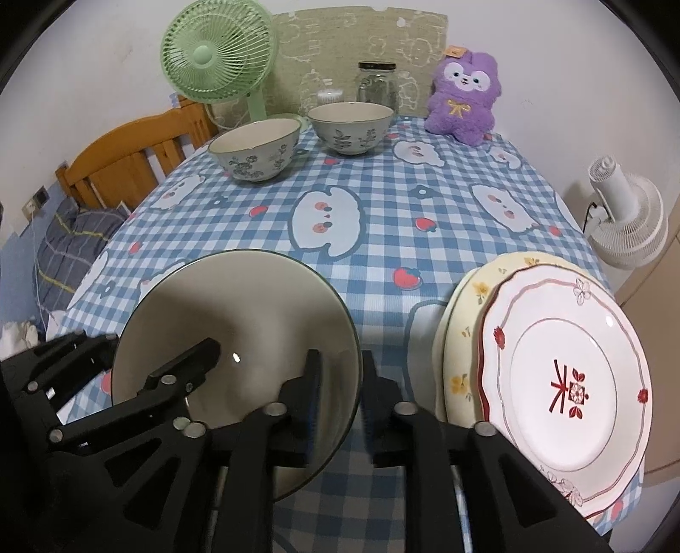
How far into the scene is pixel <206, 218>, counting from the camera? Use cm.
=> Pixel <206, 218> sits about 28.6cm away.
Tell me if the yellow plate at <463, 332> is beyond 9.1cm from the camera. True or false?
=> true
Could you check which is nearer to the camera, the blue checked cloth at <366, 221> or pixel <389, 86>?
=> The blue checked cloth at <366, 221>, it seems.
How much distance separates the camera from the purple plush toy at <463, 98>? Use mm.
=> 337mm.
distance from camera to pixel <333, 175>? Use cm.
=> 31.7cm, roughly.
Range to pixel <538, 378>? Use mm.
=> Around 125mm.
